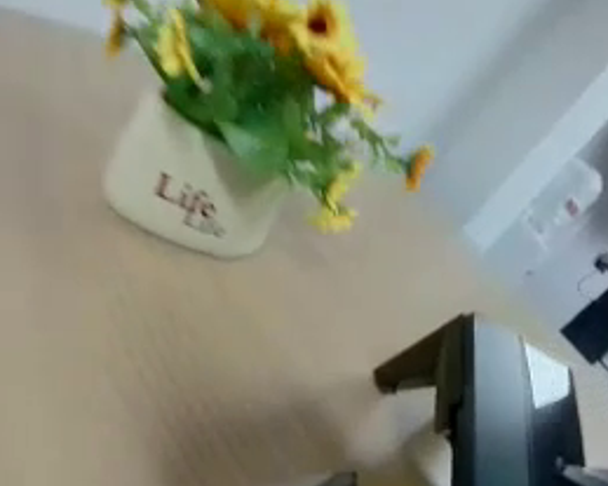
Which is closer: point column 198, row 451, point column 597, row 99?
point column 198, row 451
So how far away from us is point column 292, row 285 in this picture in cm?
28.8 centimetres
What is the Euclidean distance between point column 170, row 329 and point column 374, row 346 in cm?
15.8 centimetres
Seen from the camera, which is farther off, point column 374, row 346 or point column 329, row 454?
point column 374, row 346
Estimate the distance between the camera and point column 221, row 351. Answer in cm.
20.2 centimetres
Say the depth of point column 170, row 329. Answer in cm.
19.7 centimetres
